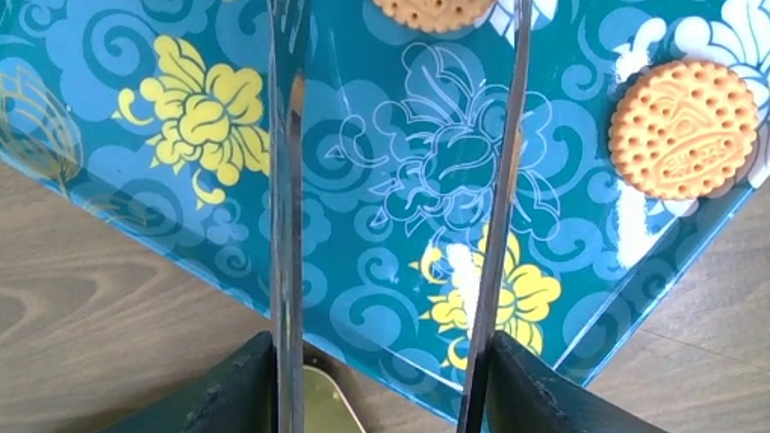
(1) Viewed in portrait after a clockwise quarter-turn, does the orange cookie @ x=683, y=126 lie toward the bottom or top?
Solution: Bottom.
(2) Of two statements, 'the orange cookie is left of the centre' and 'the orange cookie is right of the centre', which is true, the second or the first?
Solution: The second.
